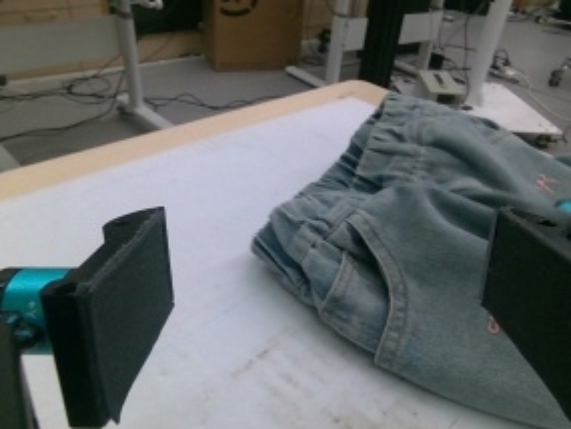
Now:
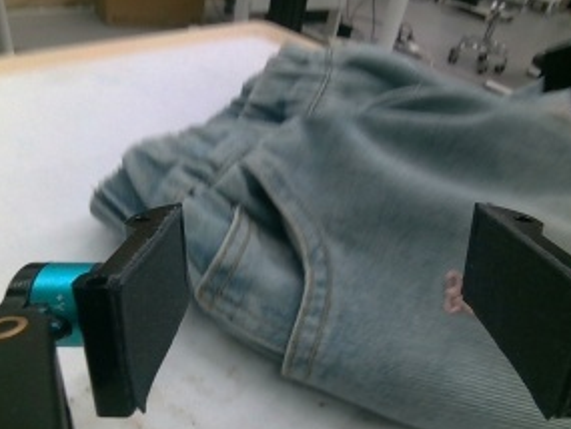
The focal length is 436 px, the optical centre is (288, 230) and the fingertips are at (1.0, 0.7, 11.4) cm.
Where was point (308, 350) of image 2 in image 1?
[390, 353]
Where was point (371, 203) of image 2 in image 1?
[438, 253]
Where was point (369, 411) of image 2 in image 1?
[431, 391]
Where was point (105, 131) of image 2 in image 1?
[251, 187]
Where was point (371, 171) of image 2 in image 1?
[438, 229]
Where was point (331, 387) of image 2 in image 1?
[406, 376]
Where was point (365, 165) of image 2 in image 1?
[434, 225]
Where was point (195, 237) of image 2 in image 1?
[316, 276]
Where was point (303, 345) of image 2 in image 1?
[387, 350]
